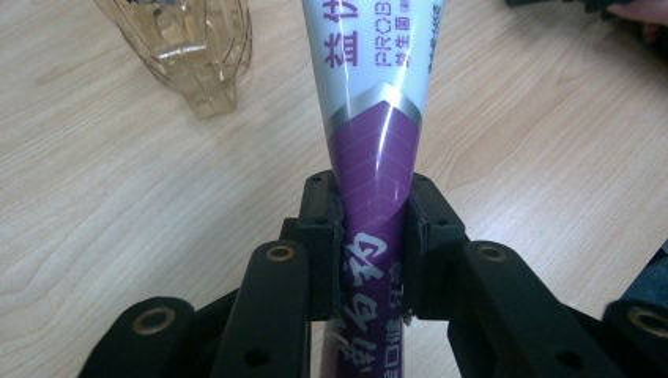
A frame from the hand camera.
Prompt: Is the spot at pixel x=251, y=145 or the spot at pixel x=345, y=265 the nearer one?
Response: the spot at pixel x=345, y=265

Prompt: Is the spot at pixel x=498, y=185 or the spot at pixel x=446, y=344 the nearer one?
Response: the spot at pixel x=446, y=344

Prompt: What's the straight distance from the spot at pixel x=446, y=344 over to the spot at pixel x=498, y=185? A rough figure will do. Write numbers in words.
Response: eleven centimetres

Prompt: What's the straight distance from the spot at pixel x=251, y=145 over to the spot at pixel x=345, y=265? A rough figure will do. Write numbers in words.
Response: fifteen centimetres

